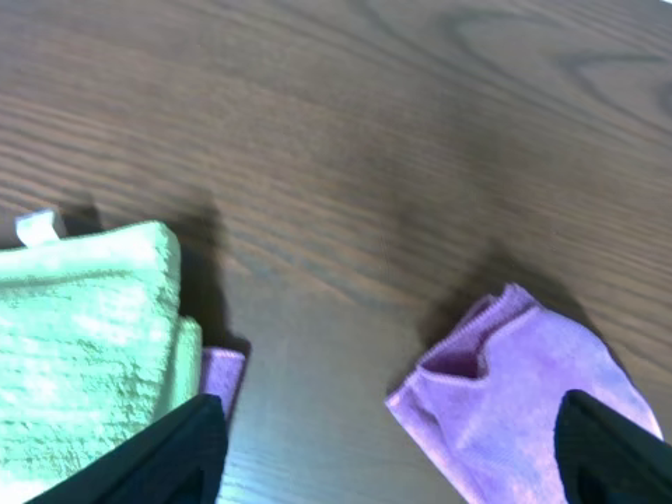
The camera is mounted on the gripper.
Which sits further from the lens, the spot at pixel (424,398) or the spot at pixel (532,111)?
The spot at pixel (532,111)

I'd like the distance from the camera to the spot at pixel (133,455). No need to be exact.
About 7 centimeters

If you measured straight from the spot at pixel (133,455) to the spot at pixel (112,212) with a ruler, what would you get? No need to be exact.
About 29 centimeters

